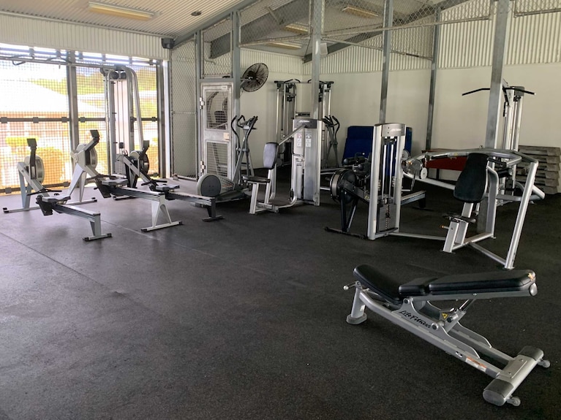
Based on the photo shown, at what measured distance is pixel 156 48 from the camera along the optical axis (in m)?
9.12

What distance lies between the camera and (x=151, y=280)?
406 centimetres

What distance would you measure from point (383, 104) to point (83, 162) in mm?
5186

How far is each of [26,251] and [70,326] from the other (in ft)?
6.66

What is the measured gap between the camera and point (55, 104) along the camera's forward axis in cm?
819

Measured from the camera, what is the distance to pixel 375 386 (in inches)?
99.5

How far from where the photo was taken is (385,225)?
5667mm

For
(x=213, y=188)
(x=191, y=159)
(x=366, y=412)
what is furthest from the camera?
(x=191, y=159)

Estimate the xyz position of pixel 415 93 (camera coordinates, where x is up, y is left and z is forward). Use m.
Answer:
(2.48, -2.85, 10.31)

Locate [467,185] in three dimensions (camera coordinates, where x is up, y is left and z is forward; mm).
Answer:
(241, -1815, 4715)

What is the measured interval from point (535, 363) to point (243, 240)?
3.27m

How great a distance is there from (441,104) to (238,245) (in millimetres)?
6549

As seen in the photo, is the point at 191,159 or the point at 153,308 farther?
the point at 191,159

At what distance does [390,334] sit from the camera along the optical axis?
311 cm

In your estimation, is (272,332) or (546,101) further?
(546,101)

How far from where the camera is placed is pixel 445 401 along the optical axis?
2.40 meters

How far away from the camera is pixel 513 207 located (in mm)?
7508

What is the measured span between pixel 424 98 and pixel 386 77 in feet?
5.94

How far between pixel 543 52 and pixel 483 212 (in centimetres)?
446

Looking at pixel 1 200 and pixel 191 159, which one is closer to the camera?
pixel 1 200

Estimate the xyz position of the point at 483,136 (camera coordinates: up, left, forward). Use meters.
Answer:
(1.40, -3.90, 9.34)

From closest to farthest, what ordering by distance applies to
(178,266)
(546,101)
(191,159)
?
(178,266) < (546,101) < (191,159)

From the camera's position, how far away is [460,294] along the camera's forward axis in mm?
2520
